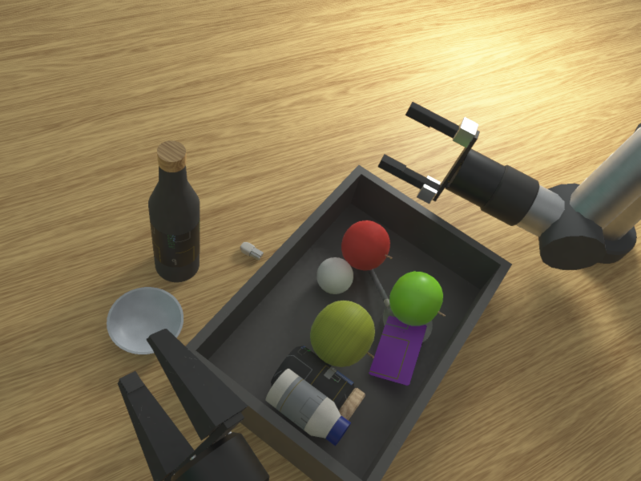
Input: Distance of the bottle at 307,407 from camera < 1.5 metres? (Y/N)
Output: Y.
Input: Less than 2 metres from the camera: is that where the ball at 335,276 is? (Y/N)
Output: Y.
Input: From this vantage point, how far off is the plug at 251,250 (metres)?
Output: 0.835 metres.
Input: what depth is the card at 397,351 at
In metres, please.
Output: 0.770 metres.
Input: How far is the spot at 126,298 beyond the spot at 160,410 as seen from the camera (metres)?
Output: 0.254 metres.
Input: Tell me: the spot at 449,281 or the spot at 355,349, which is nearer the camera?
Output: The spot at 355,349.
